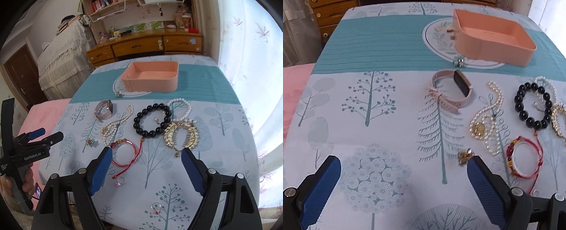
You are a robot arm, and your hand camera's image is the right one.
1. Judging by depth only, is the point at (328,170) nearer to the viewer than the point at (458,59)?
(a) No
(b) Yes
b
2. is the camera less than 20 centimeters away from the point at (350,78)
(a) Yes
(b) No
b
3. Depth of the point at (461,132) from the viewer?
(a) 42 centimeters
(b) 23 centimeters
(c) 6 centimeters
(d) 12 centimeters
b
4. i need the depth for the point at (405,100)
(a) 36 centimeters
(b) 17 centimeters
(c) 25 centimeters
c
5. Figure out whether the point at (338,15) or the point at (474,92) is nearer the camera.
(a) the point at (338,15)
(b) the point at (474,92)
b
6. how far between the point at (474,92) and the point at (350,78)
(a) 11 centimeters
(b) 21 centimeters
b
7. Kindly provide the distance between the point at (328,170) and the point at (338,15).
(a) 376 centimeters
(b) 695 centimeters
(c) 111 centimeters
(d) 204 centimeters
c
